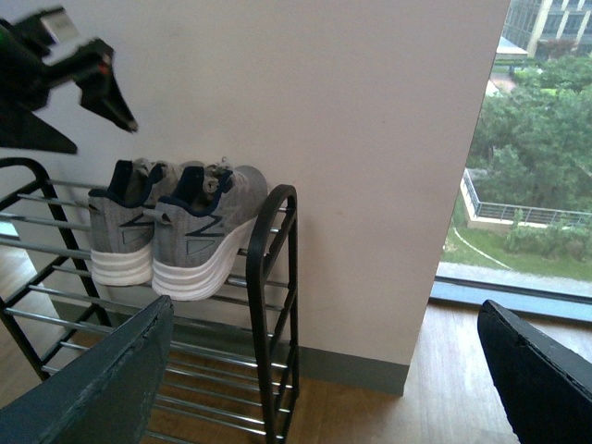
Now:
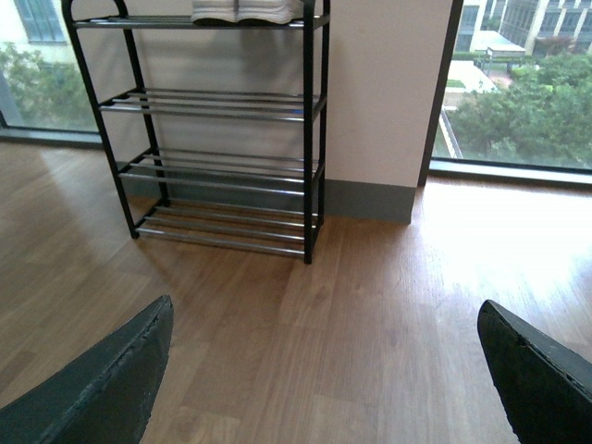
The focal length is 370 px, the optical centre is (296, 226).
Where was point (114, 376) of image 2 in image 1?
on the gripper
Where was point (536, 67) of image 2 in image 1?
[539, 71]
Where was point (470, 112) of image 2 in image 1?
hidden
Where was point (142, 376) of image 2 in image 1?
on the gripper
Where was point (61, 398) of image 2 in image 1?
on the gripper
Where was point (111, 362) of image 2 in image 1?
on the gripper
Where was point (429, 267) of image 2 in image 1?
hidden
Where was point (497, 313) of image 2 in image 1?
on the gripper
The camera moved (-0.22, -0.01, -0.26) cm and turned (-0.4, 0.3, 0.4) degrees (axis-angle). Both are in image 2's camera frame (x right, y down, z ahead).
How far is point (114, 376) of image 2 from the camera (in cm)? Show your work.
Match in image 1: it moves with the camera, so can't triangulate
Depth by eye ≈ 7.1 cm
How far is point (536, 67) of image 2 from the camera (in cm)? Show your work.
Match in image 1: (539, 71)
Lens distortion: small
Corrected for the turn = (539, 71) rotated by (0.4, -0.3, -0.4) degrees = (536, 67)
Parallax in x = 536 - 536 = 0 px, too small to triangulate
Depth by eye ≈ 112.0 cm
